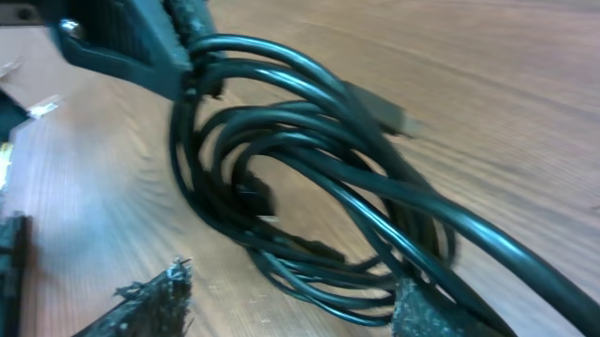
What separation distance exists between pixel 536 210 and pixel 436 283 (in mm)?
235

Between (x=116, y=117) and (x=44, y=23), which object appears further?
(x=116, y=117)

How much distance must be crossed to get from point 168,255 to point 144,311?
0.31 meters

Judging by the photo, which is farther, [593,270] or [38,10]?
[593,270]

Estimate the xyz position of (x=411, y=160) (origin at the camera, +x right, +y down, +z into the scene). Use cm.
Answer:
(11.3, -0.8, 32.9)

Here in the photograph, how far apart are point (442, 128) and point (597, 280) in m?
0.18

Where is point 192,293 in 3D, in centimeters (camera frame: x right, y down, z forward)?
(-10.4, 12.2, 31.0)

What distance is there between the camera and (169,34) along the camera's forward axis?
100 mm

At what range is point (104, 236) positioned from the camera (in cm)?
40.5

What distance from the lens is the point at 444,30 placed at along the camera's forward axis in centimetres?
45.5

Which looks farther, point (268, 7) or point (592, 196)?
point (268, 7)

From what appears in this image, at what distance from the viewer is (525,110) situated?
0.32 metres

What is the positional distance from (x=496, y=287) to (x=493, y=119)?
0.17 metres

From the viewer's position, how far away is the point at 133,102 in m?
0.63

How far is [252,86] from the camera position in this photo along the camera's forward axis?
1.720ft

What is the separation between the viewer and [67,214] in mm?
462

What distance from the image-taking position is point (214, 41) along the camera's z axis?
101 millimetres
